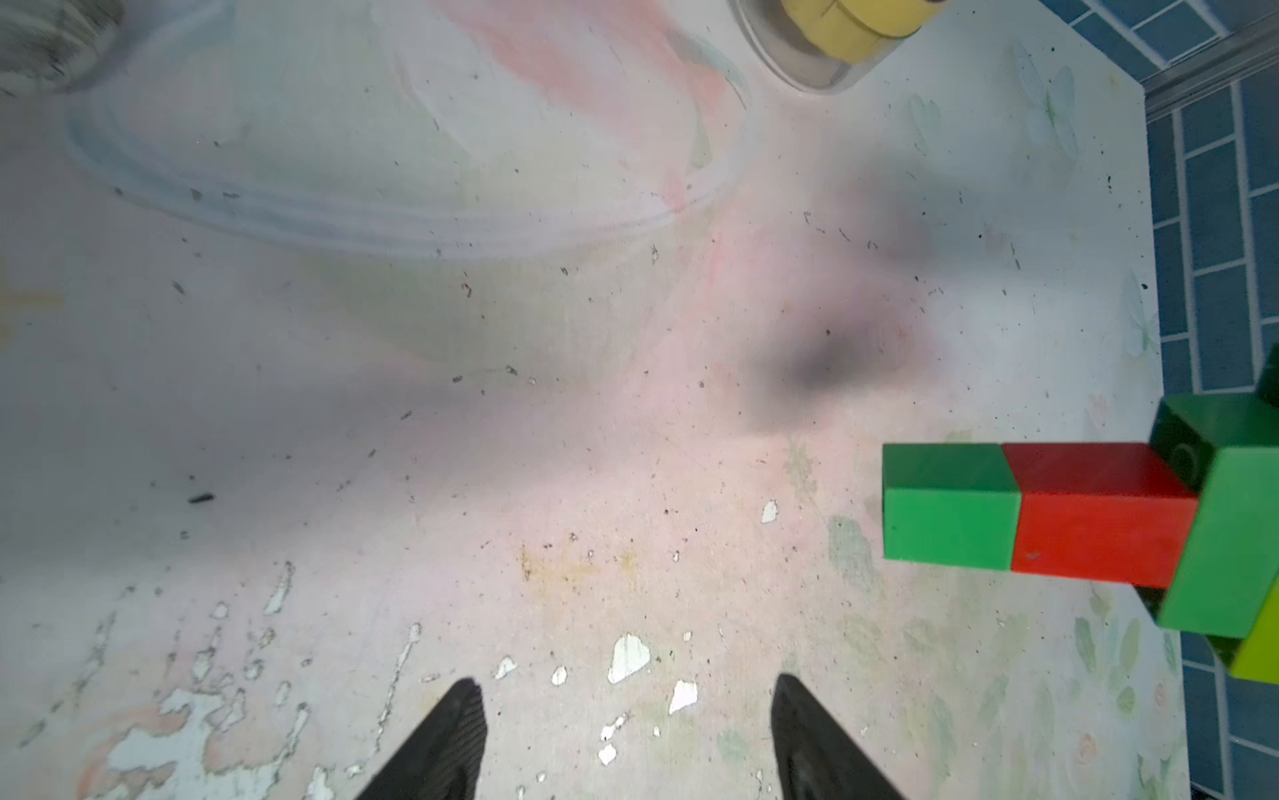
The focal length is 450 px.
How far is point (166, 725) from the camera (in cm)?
13.4
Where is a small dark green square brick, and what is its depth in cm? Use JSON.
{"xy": [952, 495], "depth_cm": 14.8}
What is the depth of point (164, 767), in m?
0.133
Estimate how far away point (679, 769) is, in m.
0.205
